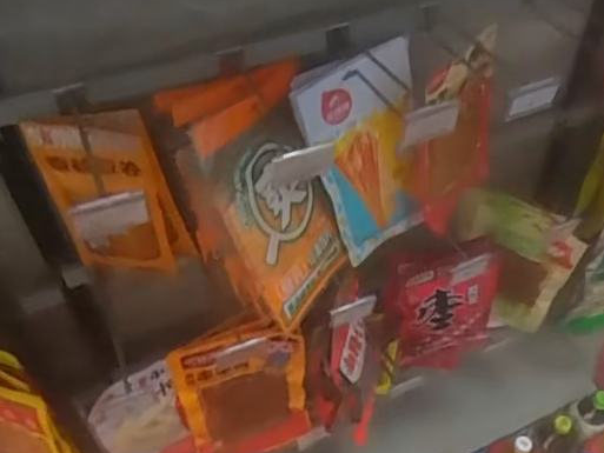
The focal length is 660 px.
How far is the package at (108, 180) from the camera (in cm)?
74.1
